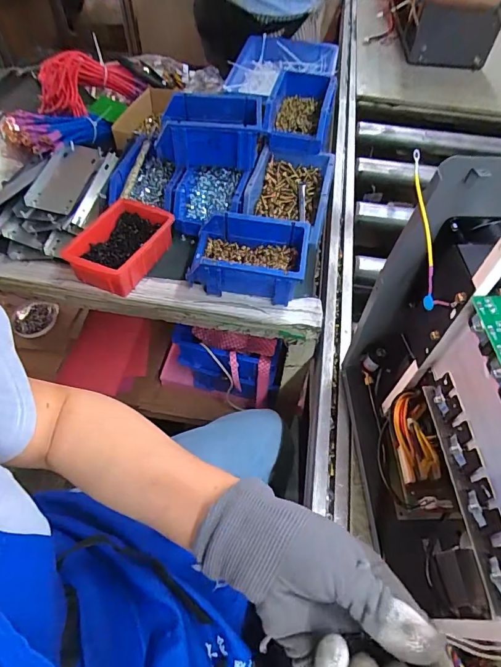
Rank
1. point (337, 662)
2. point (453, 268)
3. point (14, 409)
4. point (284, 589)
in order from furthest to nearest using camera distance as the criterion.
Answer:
point (453, 268), point (14, 409), point (284, 589), point (337, 662)

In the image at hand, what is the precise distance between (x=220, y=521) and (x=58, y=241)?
52.4 centimetres

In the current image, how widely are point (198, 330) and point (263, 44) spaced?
693 mm

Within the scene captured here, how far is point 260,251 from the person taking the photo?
23.80 inches

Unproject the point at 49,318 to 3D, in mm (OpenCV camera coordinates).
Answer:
(-471, -35, 953)

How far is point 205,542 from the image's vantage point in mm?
259

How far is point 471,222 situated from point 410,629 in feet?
1.05

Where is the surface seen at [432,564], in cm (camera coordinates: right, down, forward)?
(18.3, 23.2, 41.0)

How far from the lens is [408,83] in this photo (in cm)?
108.4

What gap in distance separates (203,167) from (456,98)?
735 millimetres

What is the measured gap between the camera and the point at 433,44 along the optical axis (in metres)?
1.02

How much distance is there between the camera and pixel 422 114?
3.331 feet

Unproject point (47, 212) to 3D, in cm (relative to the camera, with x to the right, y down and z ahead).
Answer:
(-30.4, -18.1, 60.9)

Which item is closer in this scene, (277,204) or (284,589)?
(284,589)

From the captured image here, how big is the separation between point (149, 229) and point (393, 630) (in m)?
0.57

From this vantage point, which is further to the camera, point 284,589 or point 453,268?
point 453,268

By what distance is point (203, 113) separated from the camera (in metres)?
0.63

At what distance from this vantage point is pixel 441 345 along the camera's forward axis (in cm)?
37.2

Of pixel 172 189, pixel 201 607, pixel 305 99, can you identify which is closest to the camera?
pixel 201 607

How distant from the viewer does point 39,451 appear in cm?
33.1

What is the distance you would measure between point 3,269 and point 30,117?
27.7cm

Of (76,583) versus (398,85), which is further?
(398,85)

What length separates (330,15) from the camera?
135.0 centimetres
